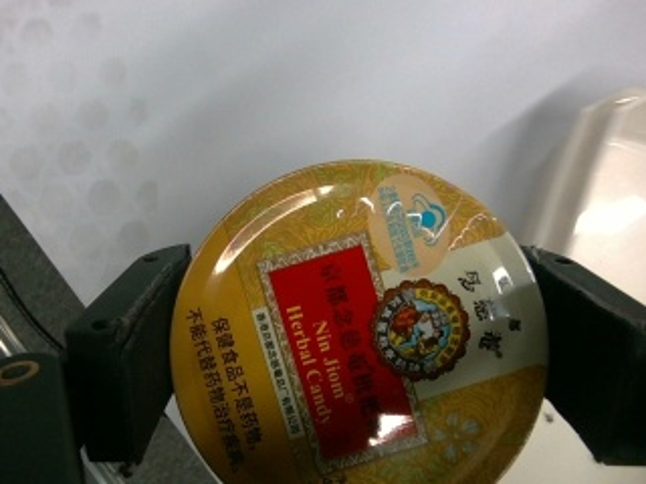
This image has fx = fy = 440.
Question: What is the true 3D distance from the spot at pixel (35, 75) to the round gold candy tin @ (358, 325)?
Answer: 16.1 cm

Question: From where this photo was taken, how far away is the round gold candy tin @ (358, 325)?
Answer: 7.7 cm

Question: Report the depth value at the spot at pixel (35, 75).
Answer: 16.0 cm

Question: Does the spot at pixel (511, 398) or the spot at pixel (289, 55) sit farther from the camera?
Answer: The spot at pixel (289, 55)

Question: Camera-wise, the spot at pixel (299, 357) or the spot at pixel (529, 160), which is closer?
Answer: The spot at pixel (299, 357)

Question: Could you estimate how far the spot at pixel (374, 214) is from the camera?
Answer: 7.8 cm

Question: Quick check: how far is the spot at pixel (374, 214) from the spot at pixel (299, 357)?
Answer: 2.9 cm

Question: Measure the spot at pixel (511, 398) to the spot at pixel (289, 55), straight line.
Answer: 13.6 cm

